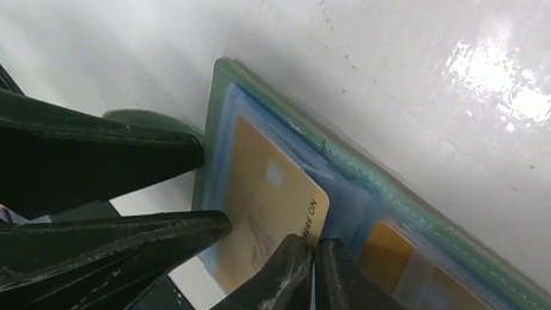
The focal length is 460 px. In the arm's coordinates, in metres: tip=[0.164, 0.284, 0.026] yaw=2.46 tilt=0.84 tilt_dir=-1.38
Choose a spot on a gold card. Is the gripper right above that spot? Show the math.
Gold card: pixel (273, 202)
Spot straight below the gripper: (343, 227)
Offset right in the picture ≈ -0.027 m
Offset up in the picture ≈ 0.005 m
Picture right, in the arm's axes = (cos(yaw), sin(yaw)) = (cos(2.46), sin(2.46)) = (-0.777, 0.630)
Picture up, in the arm's axes = (-sin(yaw), cos(yaw)) = (-0.630, -0.777)
Move = offset right * picture right + offset up * picture up = -0.027 * (-0.777, 0.630) + 0.005 * (-0.630, -0.777) = (0.018, -0.021) m
New position = tip + move = (0.164, 0.284) + (0.018, -0.021) = (0.182, 0.263) m
Distance to move = sqrt(0.018^2 + (-0.021)^2) = 0.028 m
Lined up (within 0.02 m)? 0.028 >= 0.02, so no
